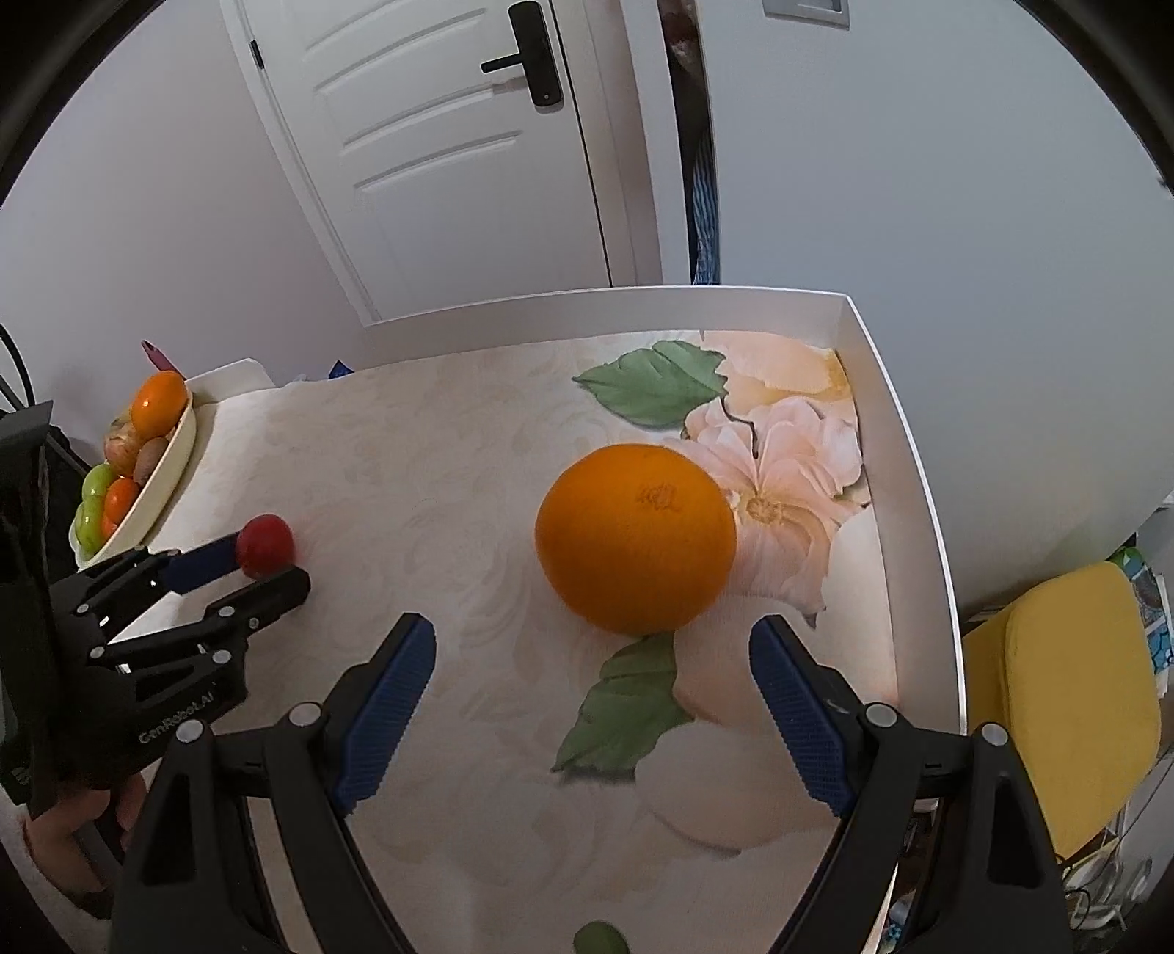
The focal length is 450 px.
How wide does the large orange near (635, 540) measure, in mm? 55 mm
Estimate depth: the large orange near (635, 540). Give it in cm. 11 cm
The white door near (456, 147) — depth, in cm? 78 cm
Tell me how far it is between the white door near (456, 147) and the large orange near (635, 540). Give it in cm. 112 cm
